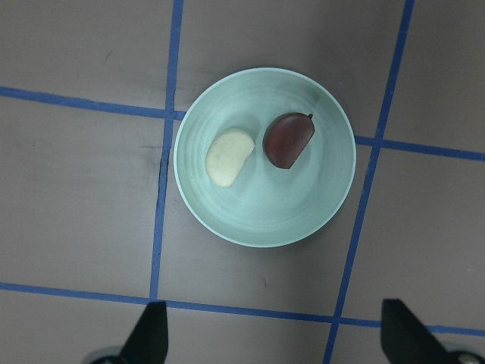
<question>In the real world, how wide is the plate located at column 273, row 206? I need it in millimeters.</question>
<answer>198 mm.</answer>
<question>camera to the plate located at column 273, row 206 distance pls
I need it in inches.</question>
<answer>16.5 in.</answer>
